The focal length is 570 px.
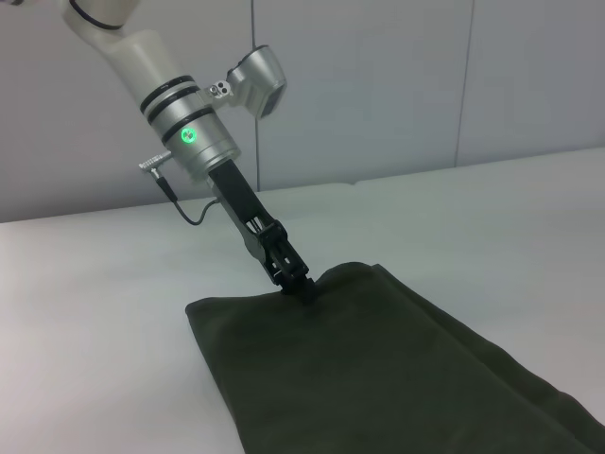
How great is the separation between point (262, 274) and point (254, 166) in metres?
0.329

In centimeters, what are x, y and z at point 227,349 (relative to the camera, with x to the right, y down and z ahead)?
(-7.1, 10.6, 50.5)

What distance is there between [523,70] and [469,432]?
32.01 inches

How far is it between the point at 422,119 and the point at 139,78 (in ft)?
2.037

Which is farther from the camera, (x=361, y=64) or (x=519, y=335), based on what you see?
(x=361, y=64)

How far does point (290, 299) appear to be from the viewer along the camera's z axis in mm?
579

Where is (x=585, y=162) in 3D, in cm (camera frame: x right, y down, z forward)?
(52.4, -12.6, 109.2)

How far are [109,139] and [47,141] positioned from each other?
0.082 metres

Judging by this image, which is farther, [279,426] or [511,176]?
[511,176]

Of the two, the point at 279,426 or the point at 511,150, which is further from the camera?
the point at 511,150

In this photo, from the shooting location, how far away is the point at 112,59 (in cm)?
51.1

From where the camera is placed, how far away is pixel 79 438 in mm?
419

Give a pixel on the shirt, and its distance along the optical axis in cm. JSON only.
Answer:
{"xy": [378, 379], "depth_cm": 47.2}

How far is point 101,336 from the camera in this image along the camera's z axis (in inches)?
21.56

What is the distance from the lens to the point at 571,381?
18.65 inches

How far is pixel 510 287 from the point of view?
626 millimetres

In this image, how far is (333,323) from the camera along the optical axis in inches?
21.46

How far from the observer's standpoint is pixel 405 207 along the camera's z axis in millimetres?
869
